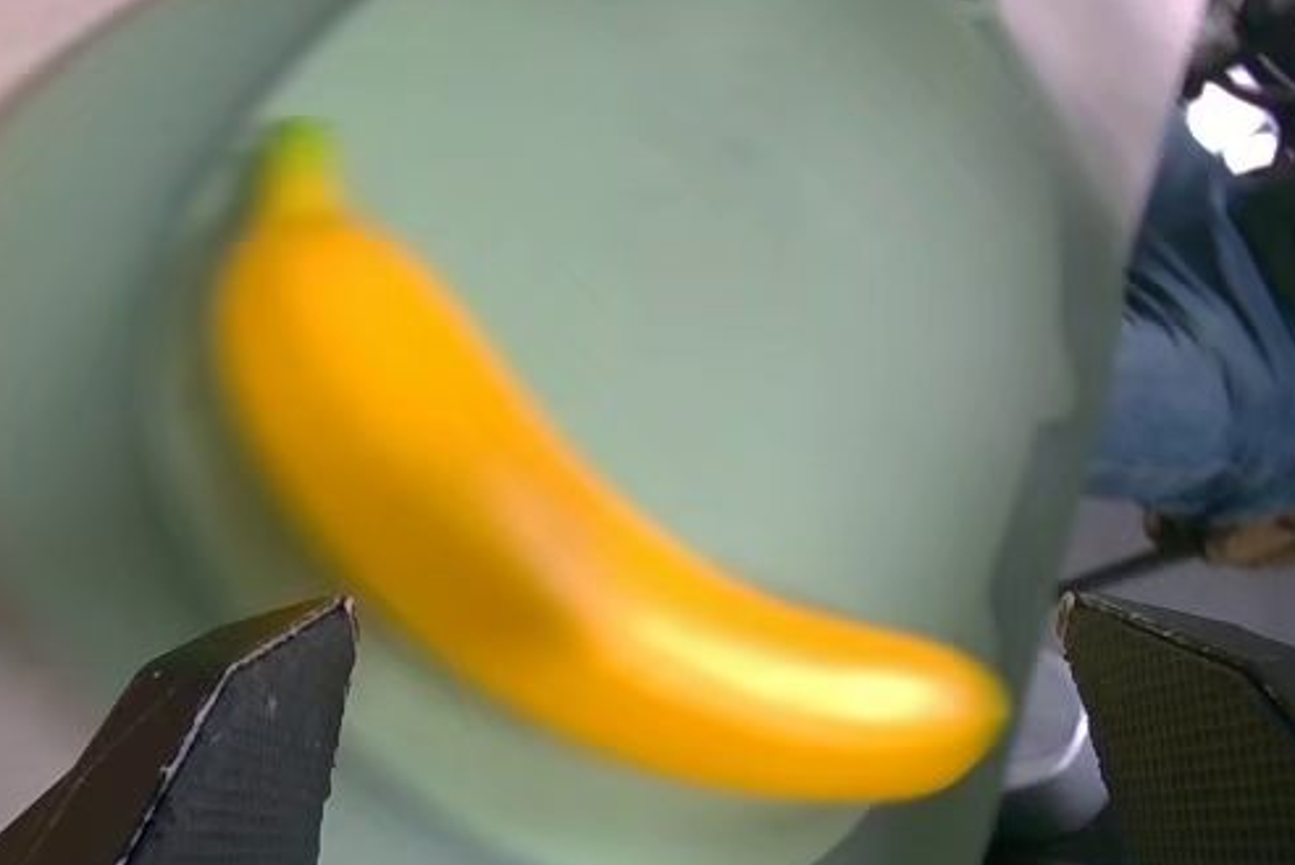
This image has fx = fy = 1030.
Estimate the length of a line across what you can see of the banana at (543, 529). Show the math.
Actual span ≈ 12.8 cm
Endpoints: (224, 270), (873, 797)
Apparent span = √((873 - 224)² + (797 - 270)²) = 836 px
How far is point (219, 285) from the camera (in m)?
0.15
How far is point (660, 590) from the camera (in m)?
0.15
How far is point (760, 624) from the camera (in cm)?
15.7
